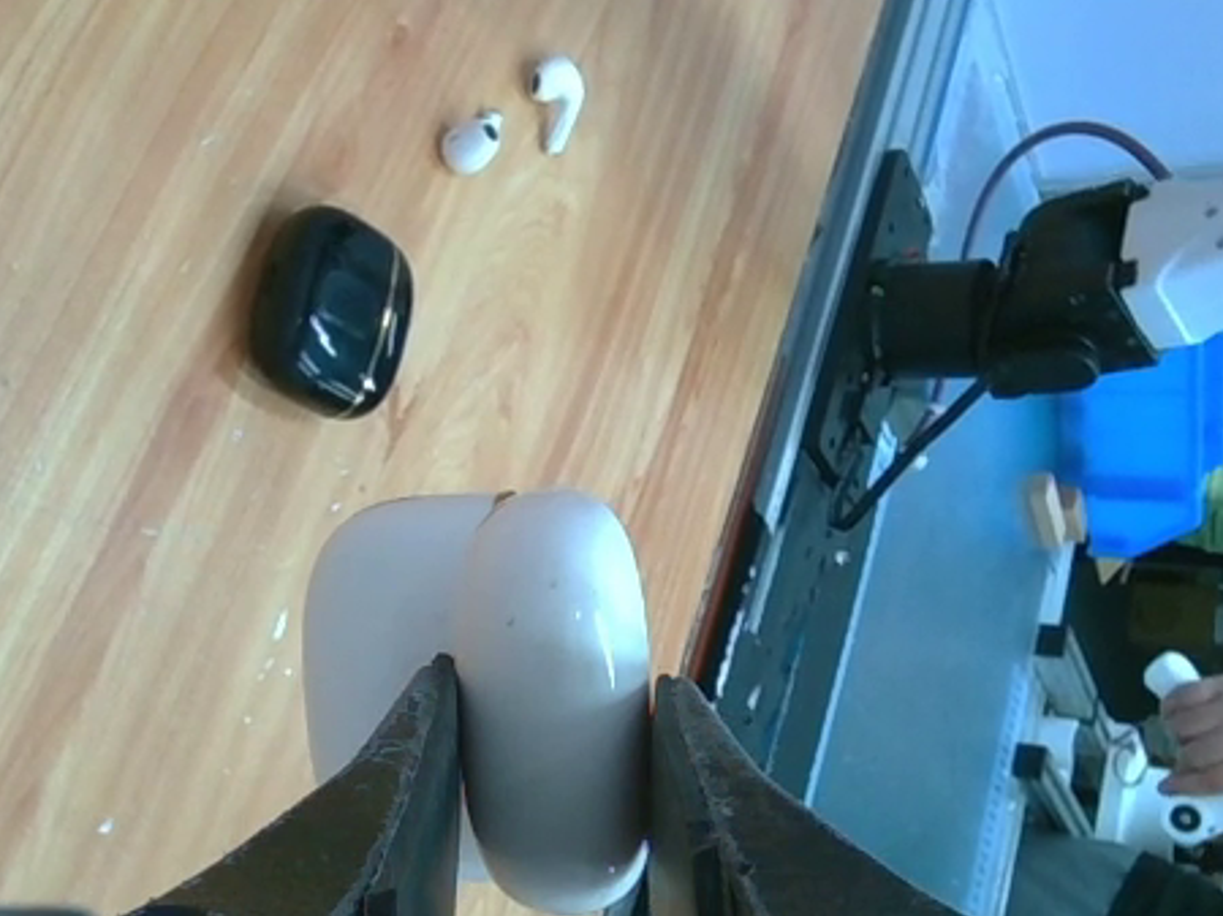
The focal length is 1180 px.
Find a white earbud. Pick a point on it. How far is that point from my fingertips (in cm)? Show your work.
Where the fingertips would meet: at (558, 695), depth ≈ 14.9 cm
White earbud: at (553, 77), depth ≈ 40.0 cm
Ahead = object depth - fingertip depth = 40.0 - 14.9 = 25.1 cm
Right of the fingertips ≈ -0.4 cm
Down from the fingertips ≈ -18.1 cm
Distance = sqrt(ahead^2 + right^2 + down^2) = sqrt(25.1^2 + (-0.4)^2 + (-18.1)^2) = 30.9 cm
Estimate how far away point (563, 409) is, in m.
0.43
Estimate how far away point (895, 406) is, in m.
0.67
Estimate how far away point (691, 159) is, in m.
0.49
